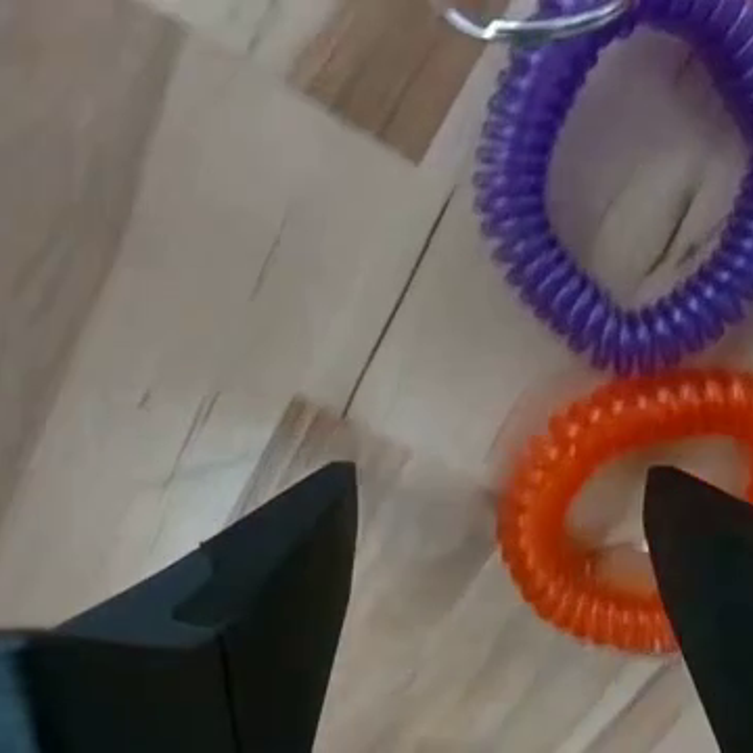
What move in the plane perpendicular to the gripper's axis makes the tool tip face the purple keychain near column 655, row 185 head-on (millimeters)? Tell me briefly.
The move is 17 mm right and 49 mm up.
Where is the orange keychain near column 557, row 473 left-right relative to the gripper fingers, and how far (millimeters)? Tell me briefly.
Just about 6 mm right.
Depth reading at the orange keychain near column 557, row 473 (millimeters)? Tell me briefly.
103 mm or so.
